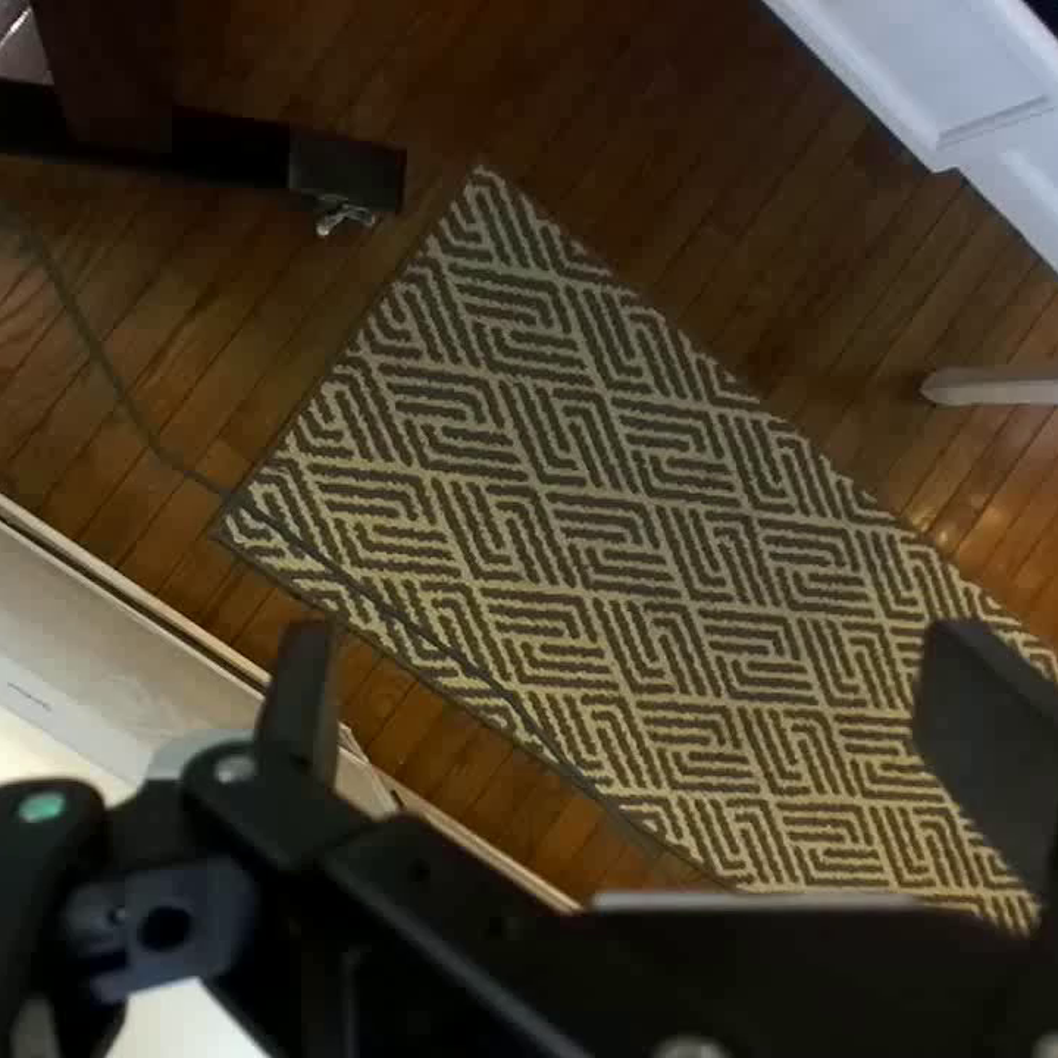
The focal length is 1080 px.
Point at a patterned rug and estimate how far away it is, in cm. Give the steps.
Location: (540, 479)
Edges: (579, 779), (818, 453)
Span in the image = √((818 − 579)² + (779 − 453)²) = 404 px
True span ≈ 56.7 cm
Depth = focal length × true span ÷ span in the image = 1080 × 56.7 ÷ 404 = 151.6 cm
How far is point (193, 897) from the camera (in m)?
0.113
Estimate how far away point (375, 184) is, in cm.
127.1
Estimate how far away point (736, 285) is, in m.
1.468
